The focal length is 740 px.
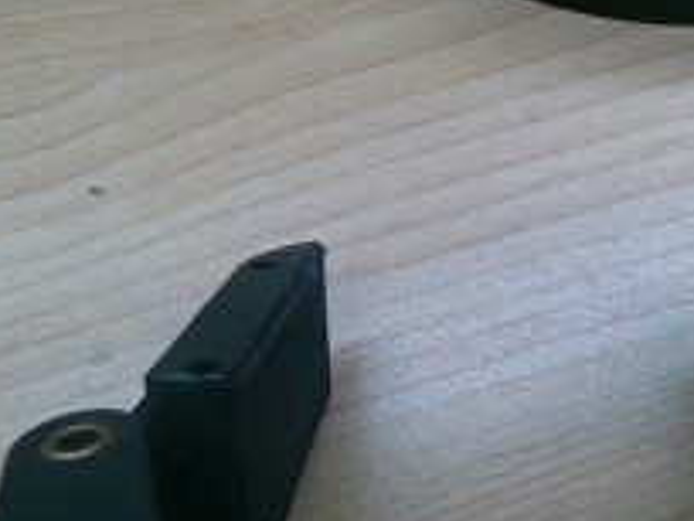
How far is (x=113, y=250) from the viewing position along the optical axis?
0.12m

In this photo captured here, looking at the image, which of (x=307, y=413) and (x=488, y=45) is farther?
(x=488, y=45)

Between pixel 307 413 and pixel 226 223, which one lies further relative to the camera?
pixel 226 223

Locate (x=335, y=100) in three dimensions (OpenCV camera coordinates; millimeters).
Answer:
(-2, -29, 136)

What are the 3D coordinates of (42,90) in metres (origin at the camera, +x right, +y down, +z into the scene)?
(-0.055, -0.031, 0.145)

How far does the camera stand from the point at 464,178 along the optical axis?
12.4 centimetres

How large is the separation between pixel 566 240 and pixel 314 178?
0.04 meters

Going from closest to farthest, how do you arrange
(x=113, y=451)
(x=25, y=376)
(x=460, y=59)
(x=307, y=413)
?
(x=113, y=451)
(x=307, y=413)
(x=25, y=376)
(x=460, y=59)

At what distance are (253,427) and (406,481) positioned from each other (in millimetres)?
38

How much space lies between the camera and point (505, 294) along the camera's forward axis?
0.368 feet

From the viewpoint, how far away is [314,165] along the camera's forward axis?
0.423 feet

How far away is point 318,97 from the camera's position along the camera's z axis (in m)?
0.14

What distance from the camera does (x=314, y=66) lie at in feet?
0.46

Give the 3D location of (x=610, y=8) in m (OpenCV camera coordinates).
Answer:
(0.051, -0.049, 0.137)

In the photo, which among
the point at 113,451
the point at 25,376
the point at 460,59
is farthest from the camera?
the point at 460,59

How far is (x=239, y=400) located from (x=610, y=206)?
3.00 inches

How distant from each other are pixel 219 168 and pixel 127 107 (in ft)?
0.08

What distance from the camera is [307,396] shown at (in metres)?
0.09

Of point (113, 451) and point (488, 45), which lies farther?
point (488, 45)

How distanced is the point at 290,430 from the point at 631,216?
68 mm

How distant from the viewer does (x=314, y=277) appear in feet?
0.29

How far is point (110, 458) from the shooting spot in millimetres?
64
